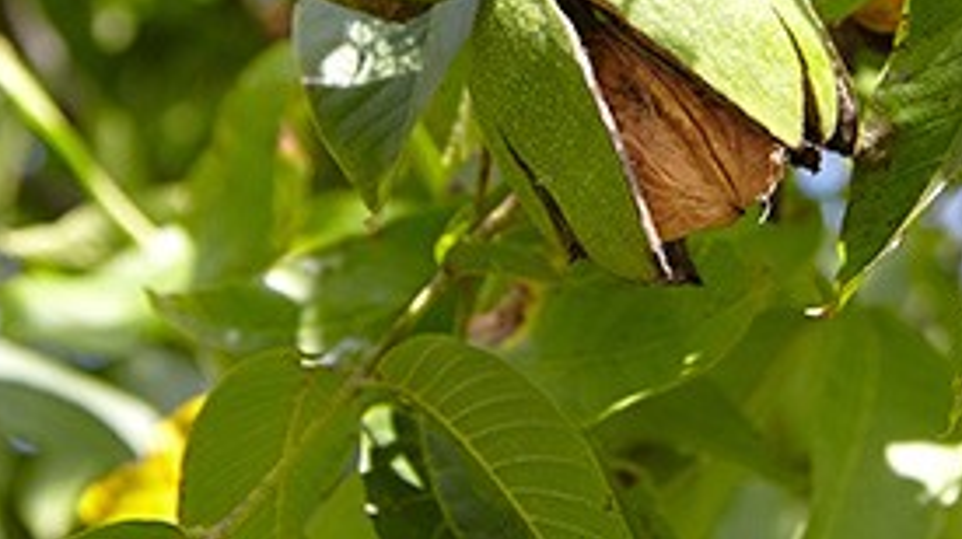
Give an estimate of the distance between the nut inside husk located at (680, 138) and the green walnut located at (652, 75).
0.3 inches
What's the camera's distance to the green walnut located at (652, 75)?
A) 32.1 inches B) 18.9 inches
B) 18.9 inches
